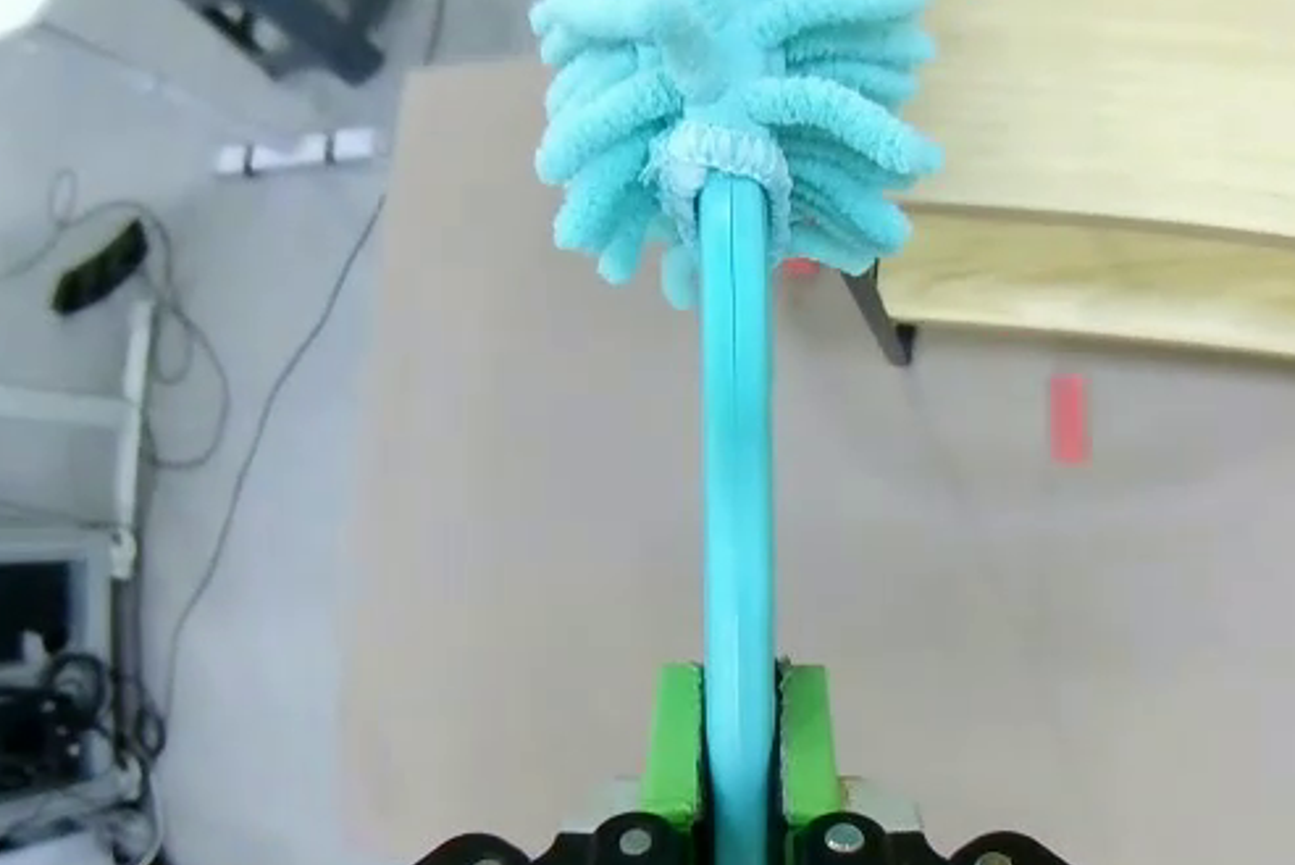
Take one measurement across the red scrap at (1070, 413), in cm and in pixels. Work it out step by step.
True size ≈ 5.4 cm
Opposite edges: (1070, 374), (1070, 464)
Apparent size = 464 − 374 = 90 px
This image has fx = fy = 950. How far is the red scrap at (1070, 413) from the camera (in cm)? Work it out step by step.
Distance from the camera = focal length × true size ÷ apparent size = 950 × 5.4 ÷ 90 = 57.0 cm
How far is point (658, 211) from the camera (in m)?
0.140
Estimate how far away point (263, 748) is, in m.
1.695
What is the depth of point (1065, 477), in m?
0.549
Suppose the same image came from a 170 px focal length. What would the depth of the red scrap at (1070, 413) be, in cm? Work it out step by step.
Distance from the camera = focal length × true size ÷ apparent size = 170 × 5.4 ÷ 90 = 10.2 cm
